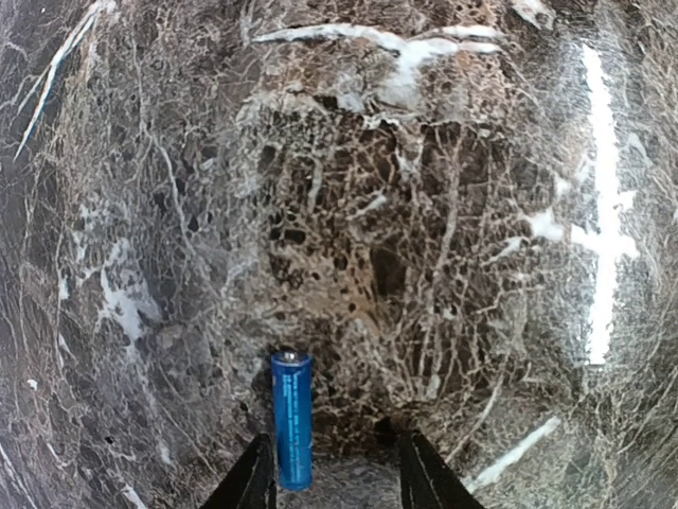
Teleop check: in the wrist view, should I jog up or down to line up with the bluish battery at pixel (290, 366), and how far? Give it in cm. 2.2 centimetres up
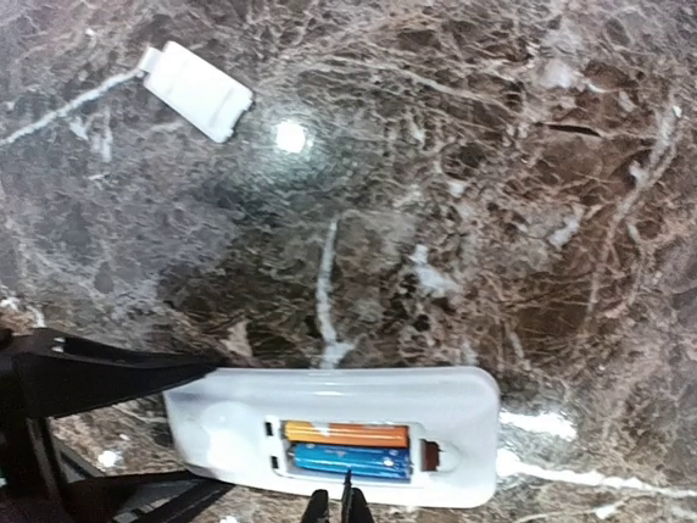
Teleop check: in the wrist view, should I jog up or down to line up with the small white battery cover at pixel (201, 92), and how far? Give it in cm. 9.6 centimetres up
